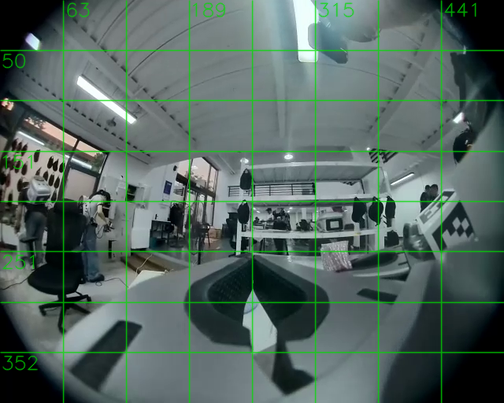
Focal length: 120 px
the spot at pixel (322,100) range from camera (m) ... 1.3
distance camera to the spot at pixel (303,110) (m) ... 1.6
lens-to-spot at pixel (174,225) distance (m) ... 3.6
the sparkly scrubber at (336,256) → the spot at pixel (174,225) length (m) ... 4.5
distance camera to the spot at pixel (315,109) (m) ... 1.5
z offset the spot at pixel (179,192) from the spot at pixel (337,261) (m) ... 4.0
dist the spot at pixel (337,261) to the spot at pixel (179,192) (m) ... 5.0
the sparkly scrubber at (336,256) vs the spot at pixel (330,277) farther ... sparkly scrubber at (336,256)
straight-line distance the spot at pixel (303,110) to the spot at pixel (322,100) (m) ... 0.3
